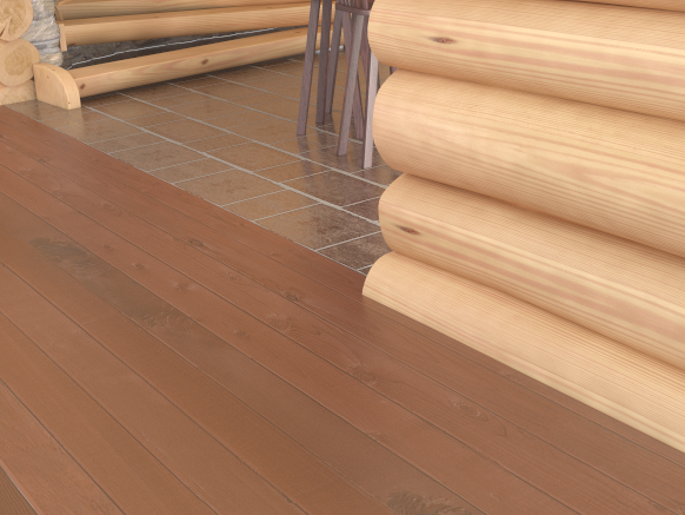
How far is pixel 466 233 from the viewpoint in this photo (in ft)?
12.1

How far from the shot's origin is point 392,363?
11.8 feet

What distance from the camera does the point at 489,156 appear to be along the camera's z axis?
346 centimetres

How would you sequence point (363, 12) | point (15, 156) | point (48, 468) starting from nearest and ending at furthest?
point (48, 468) → point (363, 12) → point (15, 156)

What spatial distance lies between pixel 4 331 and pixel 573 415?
2108 millimetres

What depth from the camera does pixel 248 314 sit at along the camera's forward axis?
4.00m

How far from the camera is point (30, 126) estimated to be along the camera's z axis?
6.93m

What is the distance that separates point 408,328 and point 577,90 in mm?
1111

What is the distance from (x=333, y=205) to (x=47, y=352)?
1872 millimetres

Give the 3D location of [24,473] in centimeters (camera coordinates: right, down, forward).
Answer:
(-93, 63, 300)

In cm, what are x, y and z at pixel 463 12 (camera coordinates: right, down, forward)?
(40, -81, 349)

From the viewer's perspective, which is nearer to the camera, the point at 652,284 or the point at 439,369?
the point at 652,284

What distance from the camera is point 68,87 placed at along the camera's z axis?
732cm

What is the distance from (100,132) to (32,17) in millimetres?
1378

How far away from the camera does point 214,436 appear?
10.4 ft

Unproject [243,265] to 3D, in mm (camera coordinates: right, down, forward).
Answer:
(-428, 35, 4463)

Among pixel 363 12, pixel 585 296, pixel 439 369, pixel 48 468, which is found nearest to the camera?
pixel 48 468

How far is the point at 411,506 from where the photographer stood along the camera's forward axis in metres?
2.82

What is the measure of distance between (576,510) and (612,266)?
0.81 metres

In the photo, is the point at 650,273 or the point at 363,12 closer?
the point at 650,273

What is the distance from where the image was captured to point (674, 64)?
112 inches

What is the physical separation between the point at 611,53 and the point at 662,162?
34 centimetres

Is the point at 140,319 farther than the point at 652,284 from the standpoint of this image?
Yes
